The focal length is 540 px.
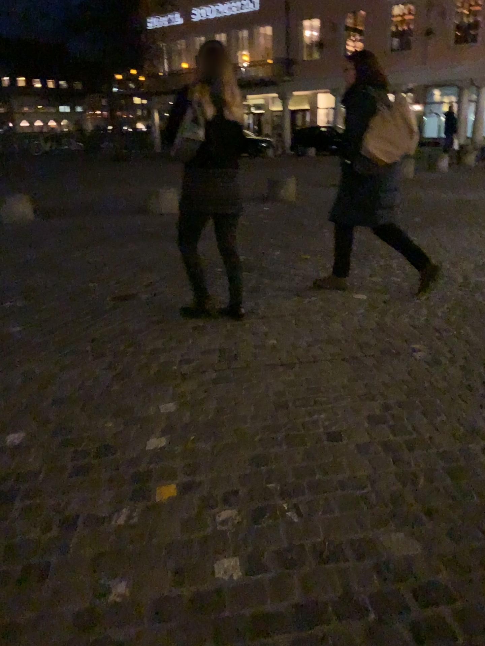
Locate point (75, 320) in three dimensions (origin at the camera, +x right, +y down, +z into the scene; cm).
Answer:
(-119, 3, 384)

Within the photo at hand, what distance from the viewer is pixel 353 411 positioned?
7.82 ft

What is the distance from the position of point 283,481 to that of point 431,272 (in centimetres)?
307

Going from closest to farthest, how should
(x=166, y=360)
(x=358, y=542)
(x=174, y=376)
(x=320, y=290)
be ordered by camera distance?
(x=358, y=542)
(x=174, y=376)
(x=166, y=360)
(x=320, y=290)

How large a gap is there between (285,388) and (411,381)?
621mm

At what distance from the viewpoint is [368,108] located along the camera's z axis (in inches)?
137

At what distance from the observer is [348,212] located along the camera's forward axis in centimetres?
378

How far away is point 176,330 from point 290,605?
2222mm

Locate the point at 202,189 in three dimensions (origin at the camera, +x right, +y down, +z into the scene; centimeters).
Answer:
(-24, -77, 327)

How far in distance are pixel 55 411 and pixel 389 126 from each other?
8.57 ft

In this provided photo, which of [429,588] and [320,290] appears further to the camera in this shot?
[320,290]

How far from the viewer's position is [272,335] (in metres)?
3.30

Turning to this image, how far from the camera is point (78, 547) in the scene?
67.4 inches

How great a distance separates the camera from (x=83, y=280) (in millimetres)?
4945

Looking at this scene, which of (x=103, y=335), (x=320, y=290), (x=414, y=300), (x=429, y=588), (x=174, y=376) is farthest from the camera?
(x=320, y=290)

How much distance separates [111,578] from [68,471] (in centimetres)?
63

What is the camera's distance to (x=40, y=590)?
1.56 m

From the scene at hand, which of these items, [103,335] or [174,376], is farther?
[103,335]

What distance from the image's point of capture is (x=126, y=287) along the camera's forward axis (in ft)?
15.0

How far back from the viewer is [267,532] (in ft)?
5.61

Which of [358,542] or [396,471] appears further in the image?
[396,471]

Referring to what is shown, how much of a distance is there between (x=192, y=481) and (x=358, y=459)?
0.63 meters

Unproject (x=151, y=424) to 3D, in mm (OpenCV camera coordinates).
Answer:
(-402, 484, 2396)
